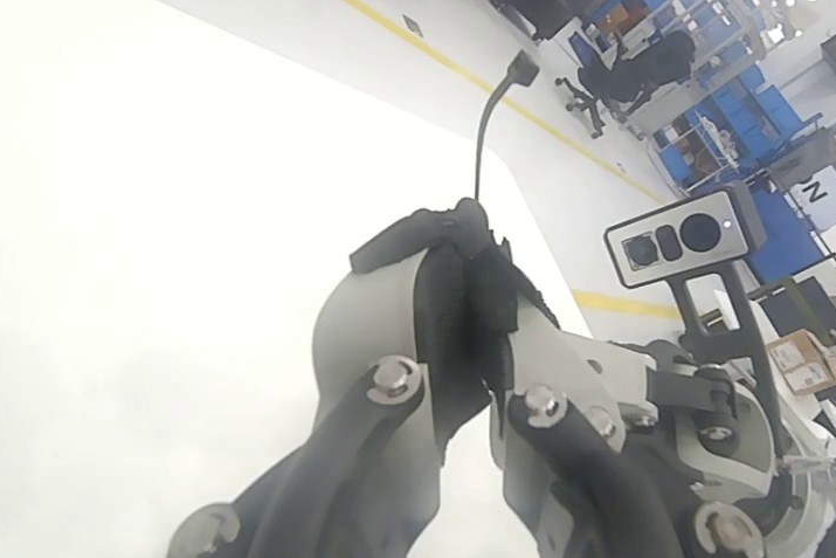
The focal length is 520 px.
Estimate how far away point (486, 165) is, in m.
0.86
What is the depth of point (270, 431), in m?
0.35
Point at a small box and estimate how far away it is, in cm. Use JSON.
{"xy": [806, 366], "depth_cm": 228.2}
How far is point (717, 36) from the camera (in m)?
5.71
